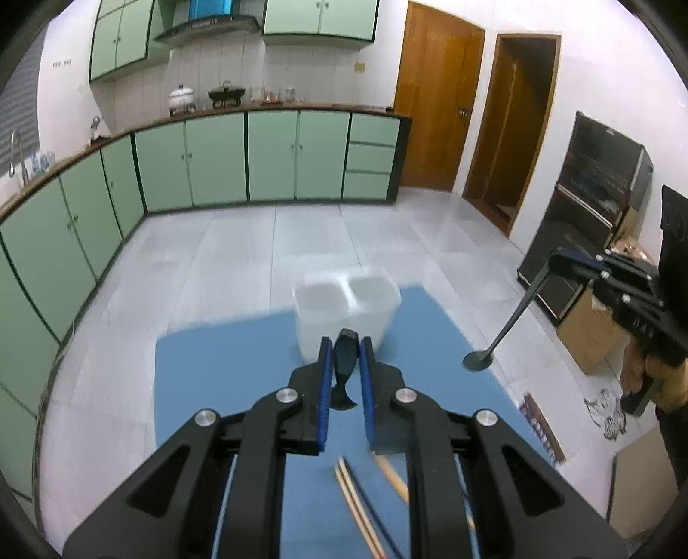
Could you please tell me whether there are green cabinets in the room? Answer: Yes, there are pale green cabinets along the walls.
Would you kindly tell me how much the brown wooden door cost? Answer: I'm sorry, but the door's price can't be told from the photo.
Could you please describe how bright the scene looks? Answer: The scene is brightly lit, with light reflecting off the pale tiled floor.
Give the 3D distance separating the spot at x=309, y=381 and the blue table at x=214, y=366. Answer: Around 14.7 in.
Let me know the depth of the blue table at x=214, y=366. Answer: Roughly 15.1 in from the viewpoint.
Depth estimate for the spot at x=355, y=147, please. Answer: Looks like 70.4 in.
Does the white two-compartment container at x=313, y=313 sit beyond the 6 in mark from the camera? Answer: Yep.
